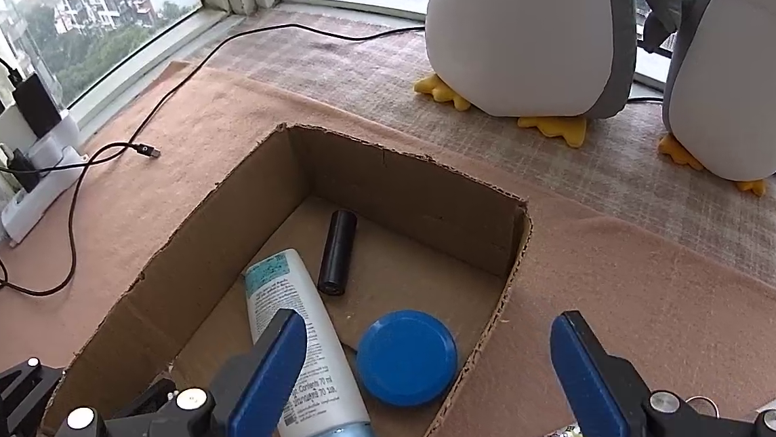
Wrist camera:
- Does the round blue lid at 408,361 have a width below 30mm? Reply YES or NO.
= NO
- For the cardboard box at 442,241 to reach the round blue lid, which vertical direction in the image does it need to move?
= down
